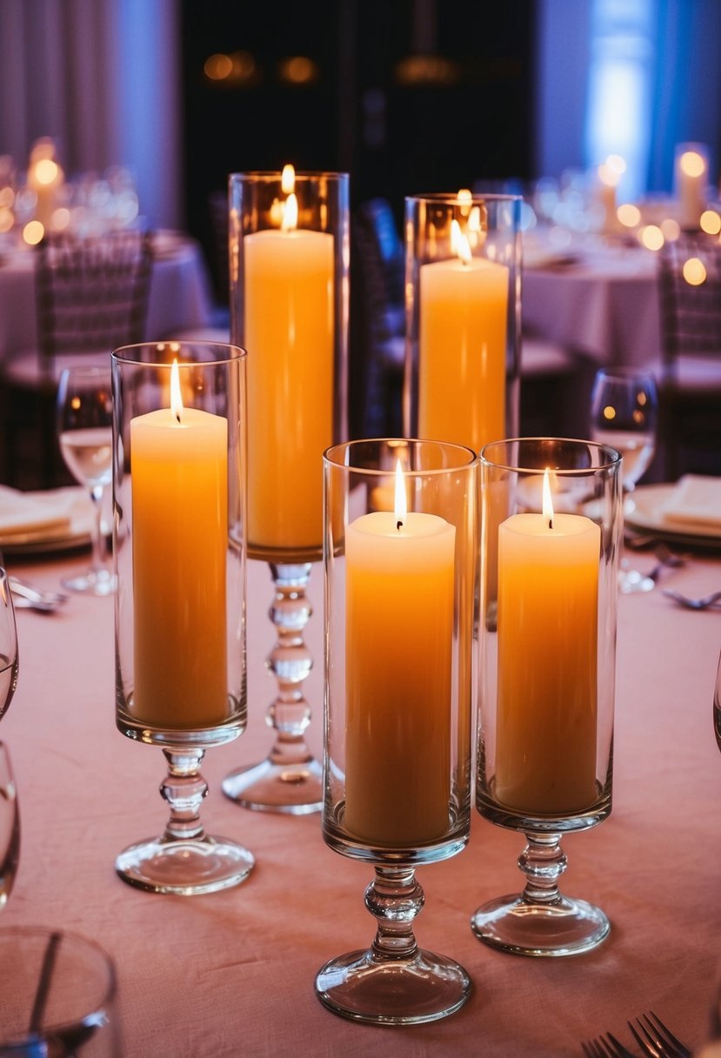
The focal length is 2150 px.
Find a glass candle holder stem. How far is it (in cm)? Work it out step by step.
Pixel: (287, 710)
Opposite edges: (278, 809), (295, 564)
Apparent span = √((295 − 278)² + (809 − 564)²) = 246 px
Real span ≈ 20.1 cm
Distance = focal length × real span / apparent span = 2150 × 20.1 / 246 = 175.7 cm
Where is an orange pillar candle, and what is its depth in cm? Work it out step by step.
Pixel: (398, 676)
Opposite edges: (398, 470), (398, 844)
Apparent span = 844 − 470 = 374 px
Real span ≈ 24.2 cm
Distance = focal length × real span / apparent span = 2150 × 24.2 / 374 = 139.1 cm
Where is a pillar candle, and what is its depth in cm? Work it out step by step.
Pixel: (181, 566)
Opposite edges: (181, 411), (181, 728)
Apparent span = 728 − 411 = 317 px
Real span ≈ 22.7 cm
Distance = focal length × real span / apparent span = 2150 × 22.7 / 317 = 154.0 cm
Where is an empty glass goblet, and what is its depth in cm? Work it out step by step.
Pixel: (89, 457)
Opposite edges: (83, 368), (97, 595)
Apparent span = √((97 − 83)² + (595 − 368)²) = 227 px
Real span ≈ 23.9 cm
Distance = focal length × real span / apparent span = 2150 × 23.9 / 227 = 226.4 cm
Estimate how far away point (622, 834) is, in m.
1.629
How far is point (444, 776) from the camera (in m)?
1.408
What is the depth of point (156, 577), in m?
1.539
